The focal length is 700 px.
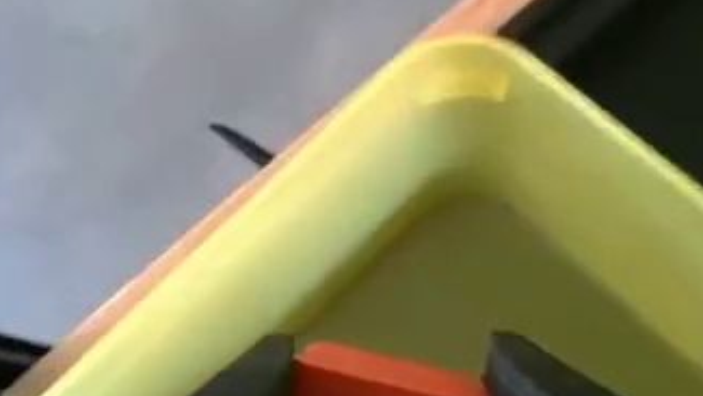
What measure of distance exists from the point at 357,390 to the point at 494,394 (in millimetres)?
19

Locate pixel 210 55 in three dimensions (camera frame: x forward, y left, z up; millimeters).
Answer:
(1294, 258, 259)

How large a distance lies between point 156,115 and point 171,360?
1.177 m

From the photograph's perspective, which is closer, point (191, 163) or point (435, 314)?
point (435, 314)

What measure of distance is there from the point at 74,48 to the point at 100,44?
0.057m

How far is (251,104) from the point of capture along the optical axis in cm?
123.6

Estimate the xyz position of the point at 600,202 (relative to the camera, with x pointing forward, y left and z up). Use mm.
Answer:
(161, -56, -1)

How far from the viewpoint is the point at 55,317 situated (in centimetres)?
119.0

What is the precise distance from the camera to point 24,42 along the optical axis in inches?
55.73

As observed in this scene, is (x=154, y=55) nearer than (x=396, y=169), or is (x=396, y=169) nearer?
(x=396, y=169)

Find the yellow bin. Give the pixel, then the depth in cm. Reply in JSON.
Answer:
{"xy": [671, 262], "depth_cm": 15.3}

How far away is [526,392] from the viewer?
85 millimetres

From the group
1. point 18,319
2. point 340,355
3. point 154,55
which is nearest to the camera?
point 340,355

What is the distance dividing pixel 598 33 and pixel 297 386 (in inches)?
6.15

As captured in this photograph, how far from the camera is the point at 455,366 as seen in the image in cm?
18.3

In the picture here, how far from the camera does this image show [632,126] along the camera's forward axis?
0.201 metres

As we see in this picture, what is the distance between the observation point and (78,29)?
139.3cm

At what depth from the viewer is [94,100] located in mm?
1324
